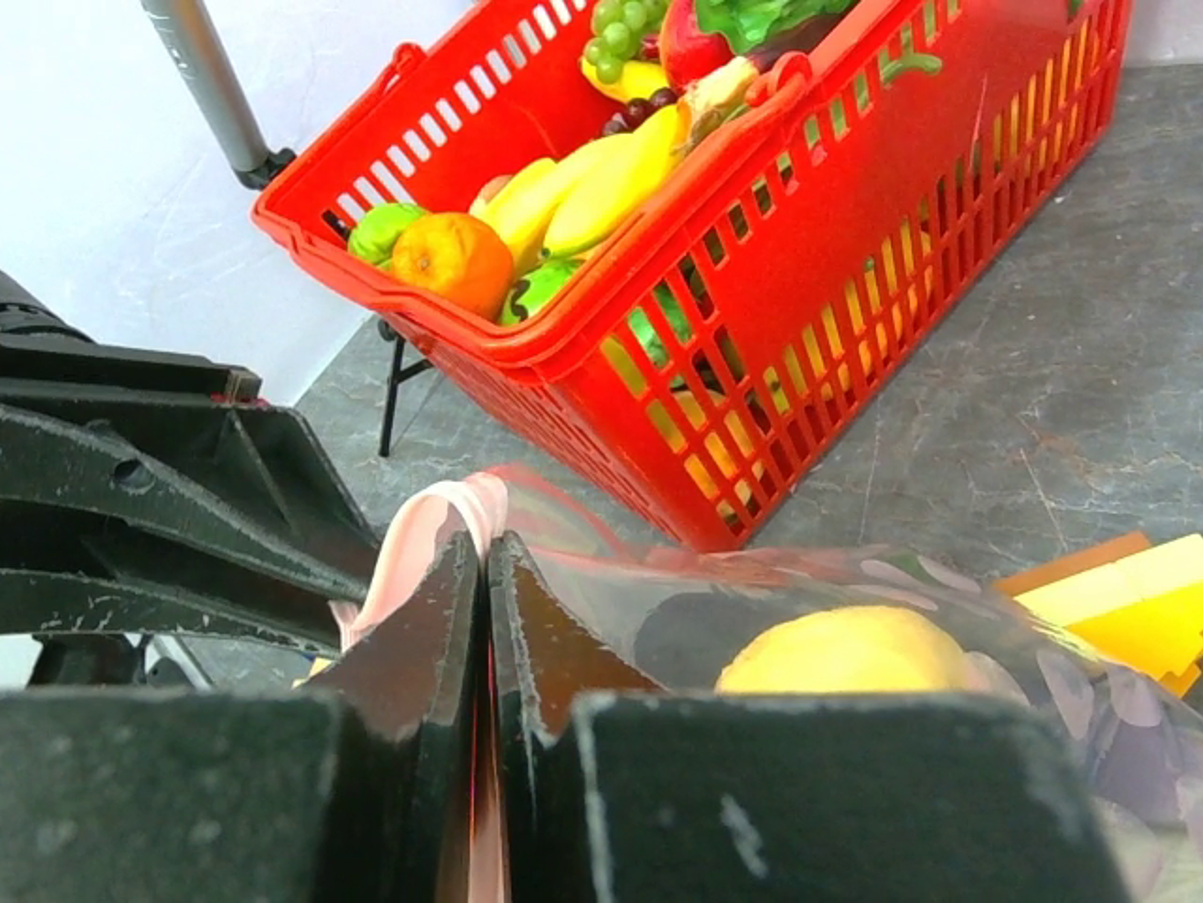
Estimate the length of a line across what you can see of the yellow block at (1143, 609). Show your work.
True size: about 5.4 cm
Opposite edges: (1125, 558), (1174, 692)
Apparent size = sqrt((1174 - 1125)^2 + (692 - 558)^2) = 143 px
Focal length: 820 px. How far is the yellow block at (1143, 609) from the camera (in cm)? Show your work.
Distance from the camera = focal length * true size / apparent size = 820 * 5.4 / 143 = 31.0 cm
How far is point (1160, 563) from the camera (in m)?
0.330
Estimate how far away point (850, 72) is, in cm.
31.1
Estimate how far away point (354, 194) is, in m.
0.536
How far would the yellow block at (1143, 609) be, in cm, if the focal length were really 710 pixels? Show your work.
Distance from the camera = focal length * true size / apparent size = 710 * 5.4 / 143 = 26.8 cm
